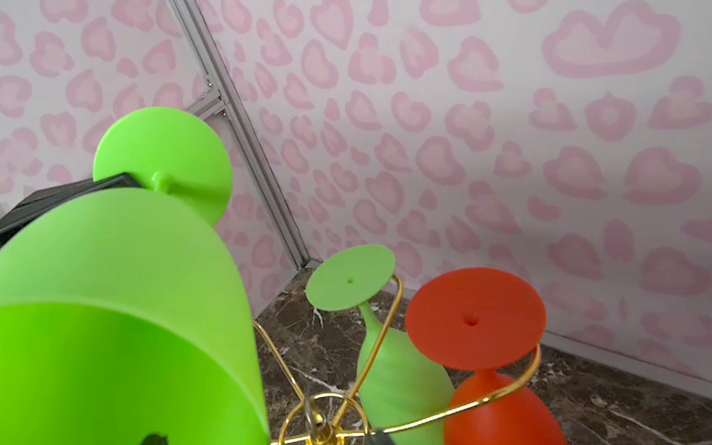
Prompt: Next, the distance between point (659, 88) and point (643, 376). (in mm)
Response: Around 331 millimeters, point to point.

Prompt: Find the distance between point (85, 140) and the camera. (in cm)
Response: Around 65.5 centimeters.

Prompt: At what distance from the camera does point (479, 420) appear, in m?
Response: Looks like 0.315 meters.

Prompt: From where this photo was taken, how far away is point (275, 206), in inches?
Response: 37.0 inches, roughly.

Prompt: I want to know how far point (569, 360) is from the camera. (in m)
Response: It's roughly 0.645 meters from the lens.

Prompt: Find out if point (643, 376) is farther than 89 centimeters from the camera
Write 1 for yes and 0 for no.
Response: 0

